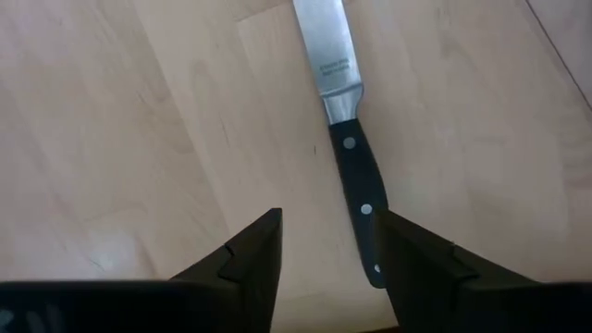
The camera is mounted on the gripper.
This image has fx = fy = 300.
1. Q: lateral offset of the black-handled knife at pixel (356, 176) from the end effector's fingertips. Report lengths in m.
Right by 0.020m
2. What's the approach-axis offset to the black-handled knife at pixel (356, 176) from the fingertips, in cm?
4.8cm
